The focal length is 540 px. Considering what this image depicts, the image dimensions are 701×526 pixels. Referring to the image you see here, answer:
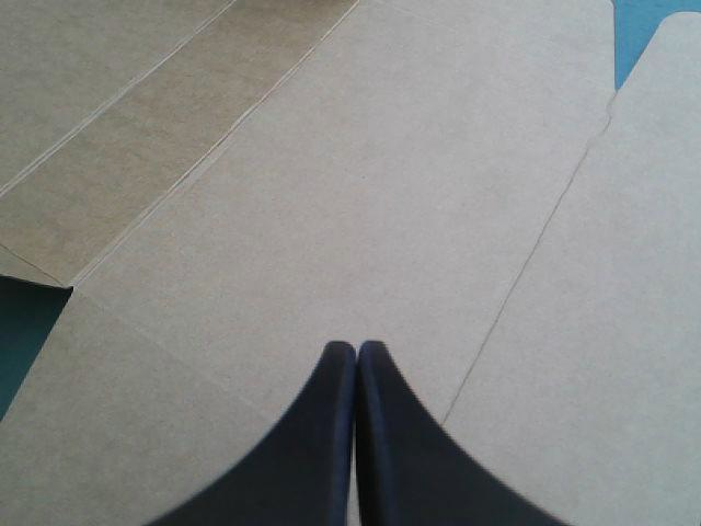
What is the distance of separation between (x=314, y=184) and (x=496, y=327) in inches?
4.95

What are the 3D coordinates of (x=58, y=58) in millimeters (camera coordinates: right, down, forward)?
(-203, -125, 382)

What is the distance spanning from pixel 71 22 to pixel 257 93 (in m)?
0.170

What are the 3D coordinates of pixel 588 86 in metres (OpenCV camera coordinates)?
(0.149, -0.094, 0.339)

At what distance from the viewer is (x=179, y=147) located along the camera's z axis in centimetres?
32.9

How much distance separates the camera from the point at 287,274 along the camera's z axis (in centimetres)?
27.6

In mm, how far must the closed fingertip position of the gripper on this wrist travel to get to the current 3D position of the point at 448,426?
126

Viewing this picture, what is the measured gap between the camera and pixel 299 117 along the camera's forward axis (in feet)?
1.106

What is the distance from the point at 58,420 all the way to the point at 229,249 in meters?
0.108

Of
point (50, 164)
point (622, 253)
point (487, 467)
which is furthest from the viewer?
point (50, 164)

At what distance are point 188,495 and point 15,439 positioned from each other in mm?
83

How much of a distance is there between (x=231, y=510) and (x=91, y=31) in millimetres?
420

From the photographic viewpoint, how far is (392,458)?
0.245ft

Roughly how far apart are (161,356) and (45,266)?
8.8cm

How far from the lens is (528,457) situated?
223 millimetres

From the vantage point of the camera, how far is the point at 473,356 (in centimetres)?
24.8

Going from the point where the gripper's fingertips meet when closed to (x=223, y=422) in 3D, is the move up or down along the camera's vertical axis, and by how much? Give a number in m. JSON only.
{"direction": "down", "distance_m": 0.048}

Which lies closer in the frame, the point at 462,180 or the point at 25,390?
the point at 25,390

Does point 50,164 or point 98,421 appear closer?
point 98,421

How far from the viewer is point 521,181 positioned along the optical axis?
0.301 metres

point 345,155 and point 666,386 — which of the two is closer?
point 666,386

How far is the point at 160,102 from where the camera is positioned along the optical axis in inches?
13.84

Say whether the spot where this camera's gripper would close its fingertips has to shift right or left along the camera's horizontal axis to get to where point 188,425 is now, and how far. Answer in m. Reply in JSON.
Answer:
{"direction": "left", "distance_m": 0.071}

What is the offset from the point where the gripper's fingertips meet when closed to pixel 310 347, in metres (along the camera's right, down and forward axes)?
(-0.020, 0.020, 0.131)

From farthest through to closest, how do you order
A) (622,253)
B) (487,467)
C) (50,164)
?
1. (50,164)
2. (622,253)
3. (487,467)

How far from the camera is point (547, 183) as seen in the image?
0.299 meters

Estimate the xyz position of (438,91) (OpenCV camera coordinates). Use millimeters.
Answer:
(57, -92, 343)
